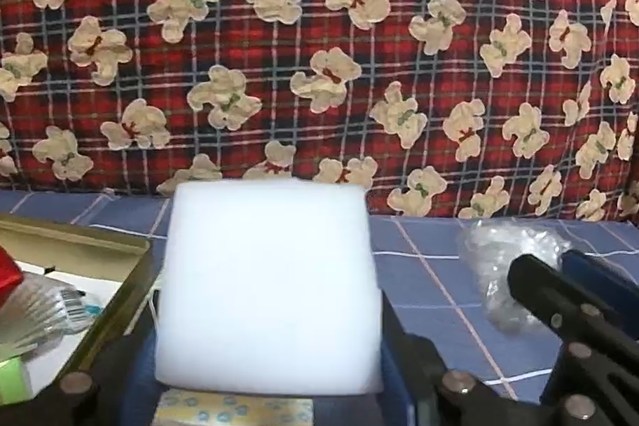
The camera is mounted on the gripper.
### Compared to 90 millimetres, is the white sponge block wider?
no

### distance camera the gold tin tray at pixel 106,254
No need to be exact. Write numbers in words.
two hundred ninety-three millimetres

